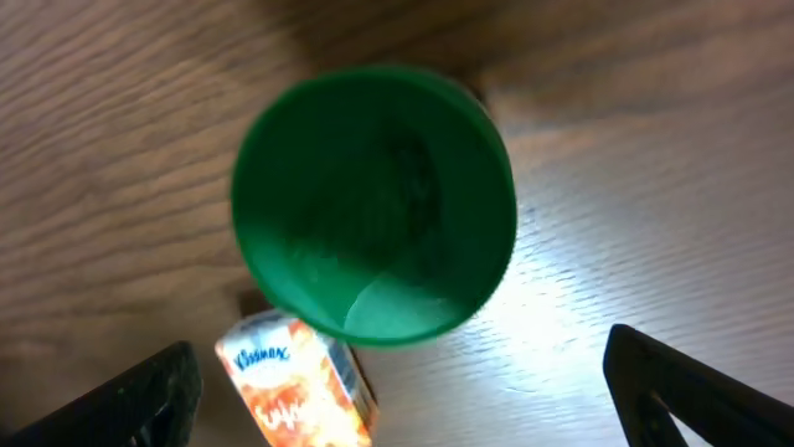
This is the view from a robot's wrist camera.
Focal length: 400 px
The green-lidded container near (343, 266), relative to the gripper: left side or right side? left
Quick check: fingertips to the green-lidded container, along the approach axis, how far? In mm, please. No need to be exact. 18
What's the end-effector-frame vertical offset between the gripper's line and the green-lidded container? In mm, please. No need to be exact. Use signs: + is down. -17
